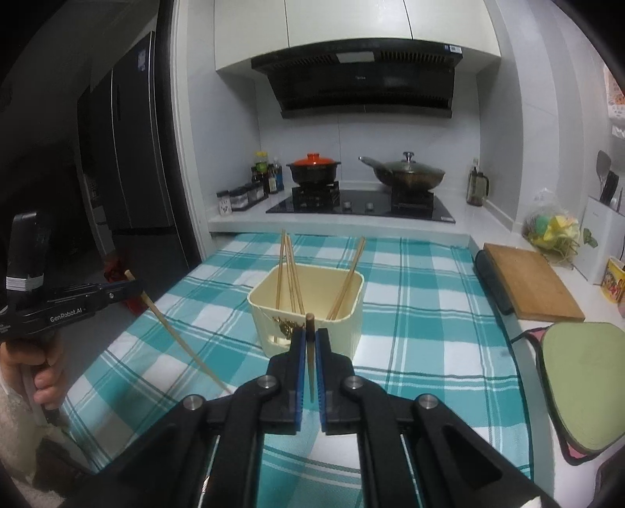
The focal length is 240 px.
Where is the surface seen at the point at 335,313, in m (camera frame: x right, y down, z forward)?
(0.044, 0.070, 0.384)

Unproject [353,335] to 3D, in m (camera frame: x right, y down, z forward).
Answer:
(0.067, 0.098, 0.346)

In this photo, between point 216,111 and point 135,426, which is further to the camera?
point 216,111

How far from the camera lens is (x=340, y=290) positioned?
41.1 centimetres

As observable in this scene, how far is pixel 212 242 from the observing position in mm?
1006

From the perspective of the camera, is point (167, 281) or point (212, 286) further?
point (167, 281)

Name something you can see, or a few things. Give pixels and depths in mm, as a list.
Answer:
- teal-and-white checked cloth (422, 312): 457 mm

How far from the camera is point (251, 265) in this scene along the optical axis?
697 millimetres

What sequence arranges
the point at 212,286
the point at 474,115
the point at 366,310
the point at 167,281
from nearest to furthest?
the point at 366,310, the point at 212,286, the point at 474,115, the point at 167,281

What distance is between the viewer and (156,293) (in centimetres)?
131.3

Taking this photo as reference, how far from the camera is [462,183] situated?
103.2 centimetres

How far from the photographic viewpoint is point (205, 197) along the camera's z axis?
0.926 meters

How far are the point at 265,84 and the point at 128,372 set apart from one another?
1.479 meters

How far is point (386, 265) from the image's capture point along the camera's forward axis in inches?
24.85

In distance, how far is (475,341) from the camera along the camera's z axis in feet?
1.191

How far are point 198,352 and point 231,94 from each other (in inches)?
46.29

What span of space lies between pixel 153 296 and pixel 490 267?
5.701ft

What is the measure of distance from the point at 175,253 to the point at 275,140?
83.8 cm
